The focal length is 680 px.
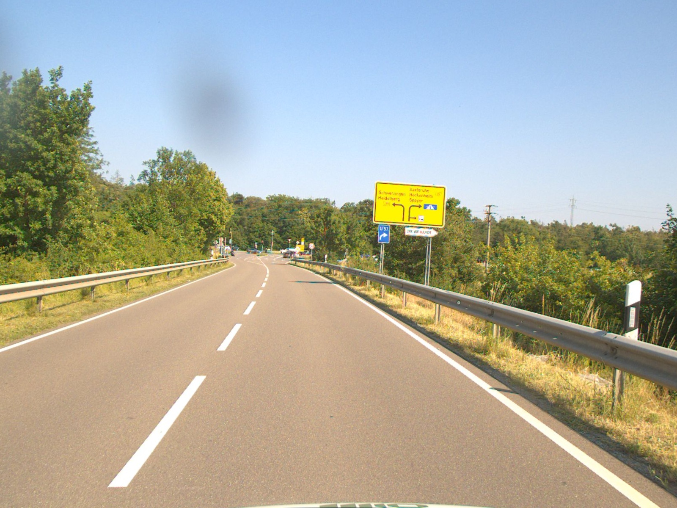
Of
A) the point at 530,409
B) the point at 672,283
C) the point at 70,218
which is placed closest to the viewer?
the point at 530,409

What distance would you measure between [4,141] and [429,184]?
55.7 feet

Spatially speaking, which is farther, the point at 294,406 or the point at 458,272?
the point at 458,272

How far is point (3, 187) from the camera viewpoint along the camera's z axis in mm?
21676

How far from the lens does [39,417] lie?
6257 millimetres

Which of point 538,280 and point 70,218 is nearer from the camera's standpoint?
point 538,280

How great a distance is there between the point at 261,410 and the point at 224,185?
6790cm

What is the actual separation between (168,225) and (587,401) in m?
41.0

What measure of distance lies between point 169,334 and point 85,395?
16.6 feet

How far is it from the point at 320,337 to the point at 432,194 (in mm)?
19258

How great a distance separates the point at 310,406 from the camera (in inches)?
265

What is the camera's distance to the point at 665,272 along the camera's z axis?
47.9 ft

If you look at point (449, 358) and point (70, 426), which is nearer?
point (70, 426)

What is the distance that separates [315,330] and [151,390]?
575 cm

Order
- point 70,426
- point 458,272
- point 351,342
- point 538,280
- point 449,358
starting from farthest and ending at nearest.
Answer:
point 458,272, point 538,280, point 351,342, point 449,358, point 70,426

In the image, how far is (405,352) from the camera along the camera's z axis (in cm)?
1025

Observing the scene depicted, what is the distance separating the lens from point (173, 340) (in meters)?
11.3

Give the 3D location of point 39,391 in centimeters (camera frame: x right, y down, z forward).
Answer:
(-320, 140, 731)

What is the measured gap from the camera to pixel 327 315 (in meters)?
16.2

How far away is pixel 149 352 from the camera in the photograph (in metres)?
10.2

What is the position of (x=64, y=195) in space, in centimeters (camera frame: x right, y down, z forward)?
(-974, -199, 2428)

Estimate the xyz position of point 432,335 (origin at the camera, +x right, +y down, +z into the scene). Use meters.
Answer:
(1.73, 1.42, 12.60)

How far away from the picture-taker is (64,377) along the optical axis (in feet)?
26.8
